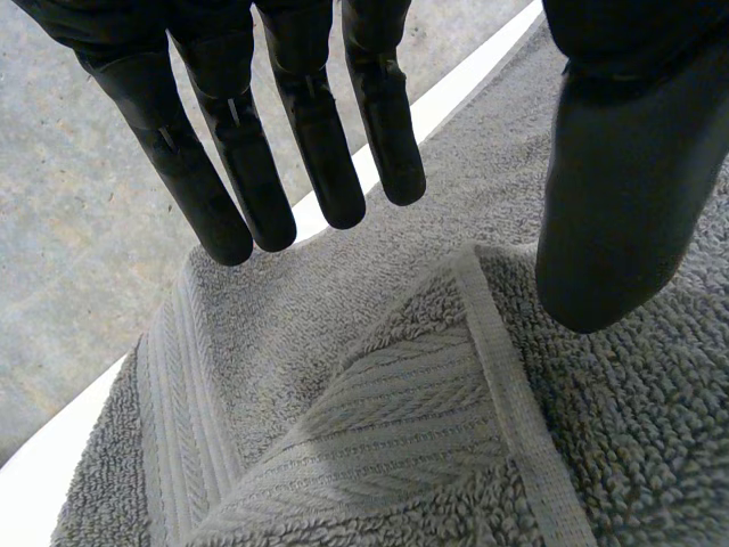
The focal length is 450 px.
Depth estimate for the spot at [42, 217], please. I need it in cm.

approx. 50.9 centimeters

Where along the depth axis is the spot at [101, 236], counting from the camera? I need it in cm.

approx. 53.5 centimeters

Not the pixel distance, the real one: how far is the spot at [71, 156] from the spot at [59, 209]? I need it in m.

approx. 0.062 meters

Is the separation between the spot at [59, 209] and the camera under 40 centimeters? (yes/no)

no

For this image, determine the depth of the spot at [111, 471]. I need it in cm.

approx. 17.8 centimeters

